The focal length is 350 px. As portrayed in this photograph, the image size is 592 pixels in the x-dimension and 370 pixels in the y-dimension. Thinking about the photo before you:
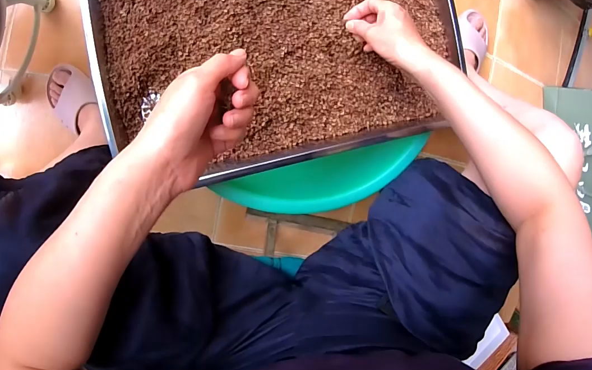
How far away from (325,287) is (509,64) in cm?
78.1

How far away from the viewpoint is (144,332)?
30.3cm

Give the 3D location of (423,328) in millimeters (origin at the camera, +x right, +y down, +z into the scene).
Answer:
(163, 185, 395)

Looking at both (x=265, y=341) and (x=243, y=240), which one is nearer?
(x=265, y=341)

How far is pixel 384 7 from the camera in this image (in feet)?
1.26

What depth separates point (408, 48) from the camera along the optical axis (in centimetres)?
35.7

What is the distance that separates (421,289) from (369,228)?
0.13m

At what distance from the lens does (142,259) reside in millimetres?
328

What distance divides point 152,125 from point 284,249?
23.31 inches

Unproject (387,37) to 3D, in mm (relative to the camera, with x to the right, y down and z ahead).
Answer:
(110, -175, 374)

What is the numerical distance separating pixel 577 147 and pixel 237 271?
1.608ft

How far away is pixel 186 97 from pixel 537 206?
1.104 ft

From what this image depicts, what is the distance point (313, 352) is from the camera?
0.34 meters

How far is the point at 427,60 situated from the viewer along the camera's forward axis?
1.134 ft

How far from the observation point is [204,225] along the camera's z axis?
2.357 feet

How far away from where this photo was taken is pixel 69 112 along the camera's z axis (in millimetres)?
561

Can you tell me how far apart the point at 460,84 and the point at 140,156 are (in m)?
0.32

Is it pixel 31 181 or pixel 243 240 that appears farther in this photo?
pixel 243 240

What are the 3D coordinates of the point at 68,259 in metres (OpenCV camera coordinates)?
(-0.172, 0.059, 0.217)

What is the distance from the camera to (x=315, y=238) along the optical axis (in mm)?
780
